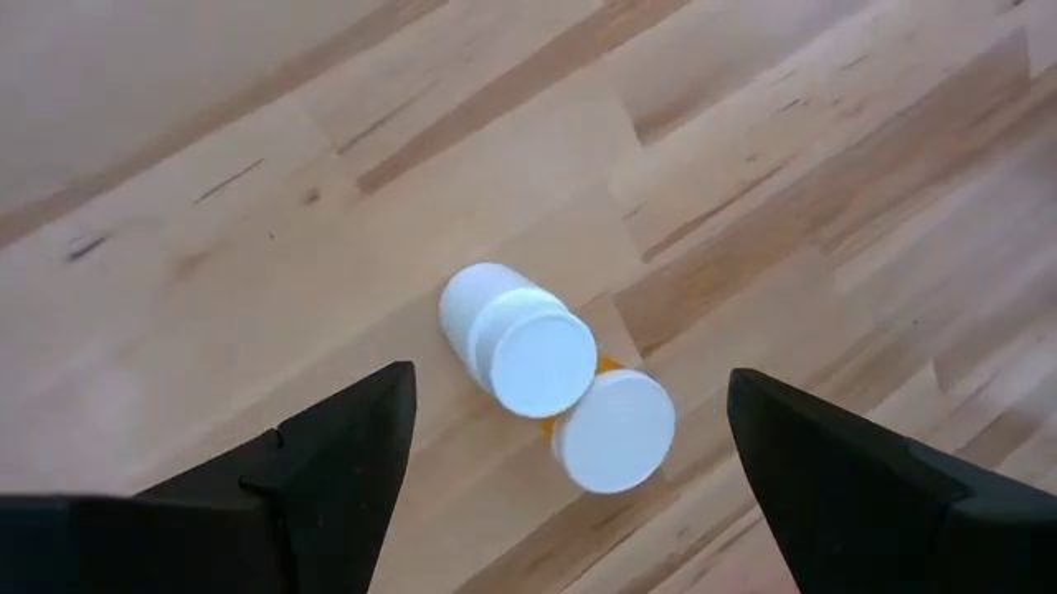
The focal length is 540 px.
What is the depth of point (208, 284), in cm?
19.0
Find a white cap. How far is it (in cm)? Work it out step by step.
Pixel: (615, 434)
Edge pixels: (577, 481), (659, 384)
Span in the image = sqrt((659 - 577)^2 + (481 - 384)^2) = 127 px
Physical span: about 4.5 cm
Distance from the camera = focal length * physical span / span in the image = 540 * 4.5 / 127 = 19.1 cm
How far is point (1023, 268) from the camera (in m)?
0.354
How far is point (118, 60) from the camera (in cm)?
16.6
